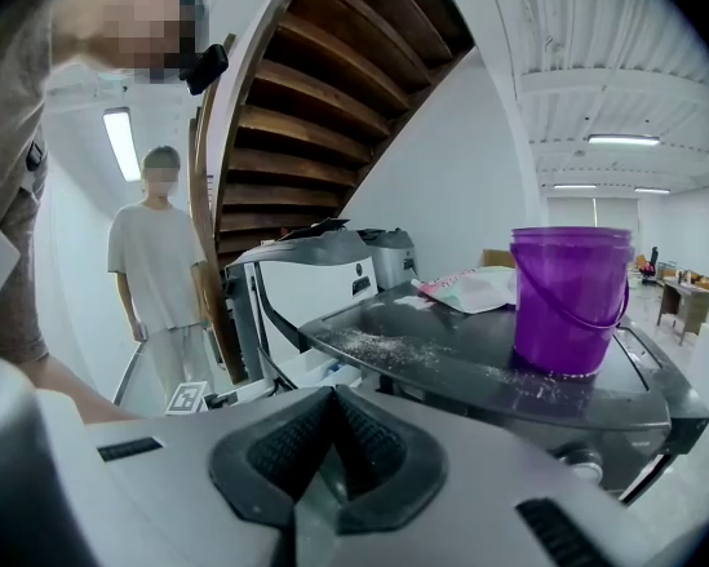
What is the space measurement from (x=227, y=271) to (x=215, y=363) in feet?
5.068

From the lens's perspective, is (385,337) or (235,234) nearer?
(385,337)

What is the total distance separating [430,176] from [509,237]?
0.709 metres

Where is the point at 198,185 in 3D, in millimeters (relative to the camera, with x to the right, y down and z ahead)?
(-1186, -782, 1150)

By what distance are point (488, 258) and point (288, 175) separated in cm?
136.1

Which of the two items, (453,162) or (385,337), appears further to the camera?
(453,162)

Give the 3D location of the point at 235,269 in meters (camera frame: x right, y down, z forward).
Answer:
(-0.528, -0.068, 0.775)

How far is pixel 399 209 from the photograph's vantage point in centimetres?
155.5

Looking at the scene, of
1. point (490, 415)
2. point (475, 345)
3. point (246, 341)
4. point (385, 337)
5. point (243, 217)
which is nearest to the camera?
point (490, 415)

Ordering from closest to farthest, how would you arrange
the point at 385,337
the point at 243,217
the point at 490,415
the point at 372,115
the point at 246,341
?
the point at 490,415 → the point at 385,337 → the point at 246,341 → the point at 372,115 → the point at 243,217

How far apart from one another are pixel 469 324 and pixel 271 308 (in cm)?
63.0

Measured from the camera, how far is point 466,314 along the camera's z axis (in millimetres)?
379

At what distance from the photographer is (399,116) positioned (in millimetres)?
1321

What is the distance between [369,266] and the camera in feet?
2.896

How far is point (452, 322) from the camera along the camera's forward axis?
1.166 feet

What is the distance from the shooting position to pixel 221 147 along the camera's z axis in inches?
33.15

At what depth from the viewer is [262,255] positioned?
0.677 meters

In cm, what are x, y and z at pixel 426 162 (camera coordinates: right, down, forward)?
(56.1, -92.6, 132.9)

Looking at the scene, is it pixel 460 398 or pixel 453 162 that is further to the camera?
pixel 453 162

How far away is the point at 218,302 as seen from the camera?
1.342 meters

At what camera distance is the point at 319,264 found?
0.635m

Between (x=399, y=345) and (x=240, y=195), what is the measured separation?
1.452 metres

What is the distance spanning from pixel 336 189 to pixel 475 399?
197.8 centimetres
